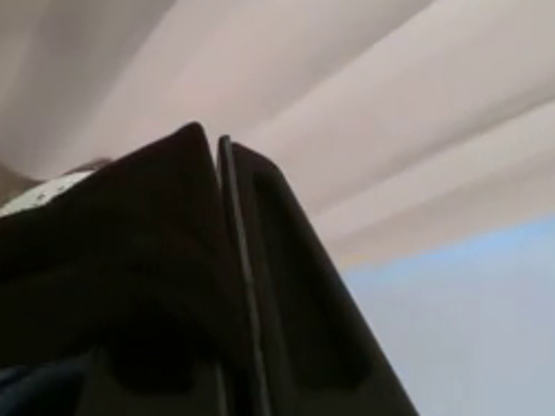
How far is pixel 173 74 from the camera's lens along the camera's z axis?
0.684 metres

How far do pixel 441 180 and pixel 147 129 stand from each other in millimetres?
376

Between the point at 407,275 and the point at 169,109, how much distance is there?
1.845 feet

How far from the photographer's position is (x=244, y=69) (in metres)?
0.687

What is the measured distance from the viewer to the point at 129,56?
24.55 inches

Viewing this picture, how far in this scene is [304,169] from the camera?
3.033 ft

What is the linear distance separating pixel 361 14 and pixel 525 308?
55.3 centimetres

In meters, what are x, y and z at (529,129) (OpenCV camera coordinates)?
(0.257, -0.083, 0.802)

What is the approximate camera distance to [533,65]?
676 millimetres

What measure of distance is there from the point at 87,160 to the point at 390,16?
1.590ft

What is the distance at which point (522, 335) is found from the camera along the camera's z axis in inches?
39.16

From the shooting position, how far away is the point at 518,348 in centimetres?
99.4

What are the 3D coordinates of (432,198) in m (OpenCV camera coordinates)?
(0.203, -0.015, 1.018)

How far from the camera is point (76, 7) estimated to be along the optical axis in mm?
589

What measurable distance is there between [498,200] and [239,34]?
0.495 meters

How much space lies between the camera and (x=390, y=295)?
3.995ft

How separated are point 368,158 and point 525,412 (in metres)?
0.383

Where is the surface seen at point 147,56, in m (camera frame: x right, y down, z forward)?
(-0.116, -0.135, 0.632)
